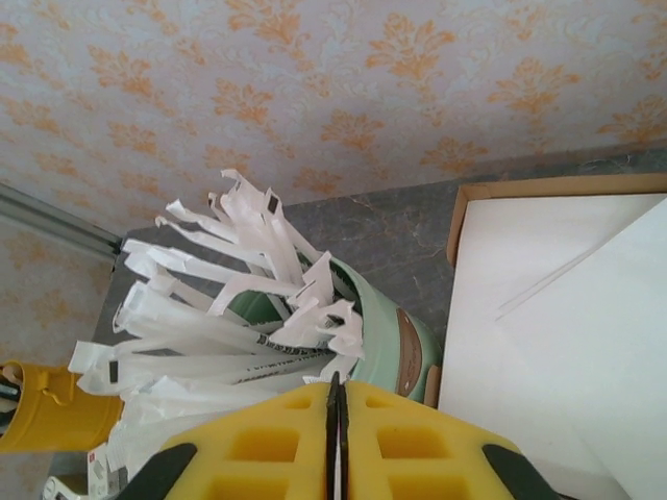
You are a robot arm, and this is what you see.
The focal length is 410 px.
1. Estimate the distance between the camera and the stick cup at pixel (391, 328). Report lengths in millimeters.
Roughly 241 millimetres from the viewpoint.
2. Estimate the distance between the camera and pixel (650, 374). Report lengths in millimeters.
Roughly 237 millimetres from the viewpoint.
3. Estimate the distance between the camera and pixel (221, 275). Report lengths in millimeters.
Roughly 210 millimetres from the viewpoint.
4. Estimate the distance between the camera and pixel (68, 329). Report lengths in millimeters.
Roughly 620 millimetres from the viewpoint.
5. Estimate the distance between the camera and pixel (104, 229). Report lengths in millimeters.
Roughly 648 millimetres from the viewpoint.
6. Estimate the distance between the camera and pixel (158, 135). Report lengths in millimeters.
Roughly 395 millimetres from the viewpoint.
